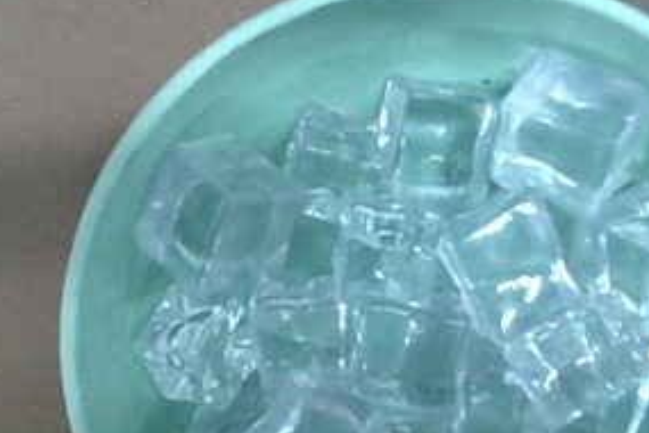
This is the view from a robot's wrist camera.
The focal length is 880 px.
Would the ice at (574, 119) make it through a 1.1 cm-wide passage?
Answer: no
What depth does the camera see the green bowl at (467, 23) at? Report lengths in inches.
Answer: The depth is 6.0 in.
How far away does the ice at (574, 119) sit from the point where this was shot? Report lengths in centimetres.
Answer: That's 15.7 cm.
